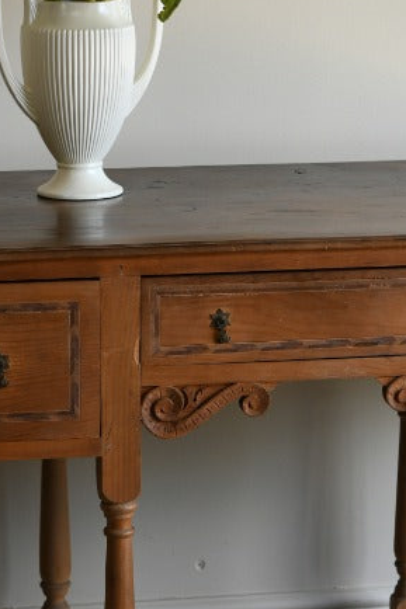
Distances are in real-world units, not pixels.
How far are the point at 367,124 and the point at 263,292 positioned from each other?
74 cm

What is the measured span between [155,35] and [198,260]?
47 centimetres

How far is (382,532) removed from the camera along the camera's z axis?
3566 mm

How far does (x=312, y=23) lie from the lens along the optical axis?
133 inches

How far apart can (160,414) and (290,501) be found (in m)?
0.77

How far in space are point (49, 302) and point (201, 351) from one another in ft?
0.74

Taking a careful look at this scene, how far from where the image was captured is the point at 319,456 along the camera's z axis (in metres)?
3.52

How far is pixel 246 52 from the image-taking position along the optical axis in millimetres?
3357

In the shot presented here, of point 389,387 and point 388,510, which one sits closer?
point 389,387

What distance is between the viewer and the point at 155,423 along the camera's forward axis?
110 inches

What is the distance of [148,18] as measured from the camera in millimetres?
3315

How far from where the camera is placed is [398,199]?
3035mm

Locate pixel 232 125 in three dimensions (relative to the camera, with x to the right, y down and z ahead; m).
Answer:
(0.05, -0.31, 3.38)

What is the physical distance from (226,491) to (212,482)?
0.03 m

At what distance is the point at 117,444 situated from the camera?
9.16ft

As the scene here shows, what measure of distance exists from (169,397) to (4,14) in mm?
818

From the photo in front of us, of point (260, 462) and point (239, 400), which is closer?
point (239, 400)

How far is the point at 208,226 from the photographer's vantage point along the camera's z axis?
9.27ft

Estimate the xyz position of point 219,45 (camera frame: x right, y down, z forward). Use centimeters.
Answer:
(3, -44, 335)

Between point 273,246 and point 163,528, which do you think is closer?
point 273,246

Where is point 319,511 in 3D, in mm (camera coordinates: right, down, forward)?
(208, 371, 3534)
